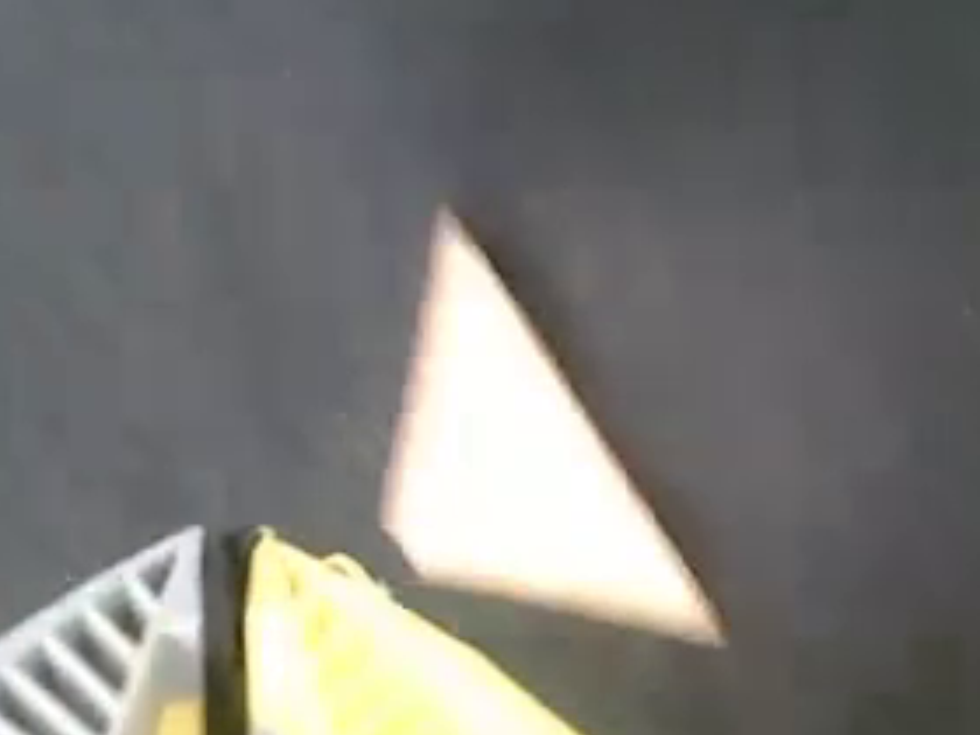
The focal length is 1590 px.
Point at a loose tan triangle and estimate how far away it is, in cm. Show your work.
Location: (530, 474)
Endpoints: (397, 544), (588, 420)
Apparent size = √((588 - 397)² + (544 - 420)²) = 228 px
Physical size ≈ 2.5 cm
Depth = focal length · physical size / apparent size = 1590 · 2.5 / 228 = 17.4 cm
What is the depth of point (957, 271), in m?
0.162
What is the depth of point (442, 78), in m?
0.159
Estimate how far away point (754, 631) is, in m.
0.174
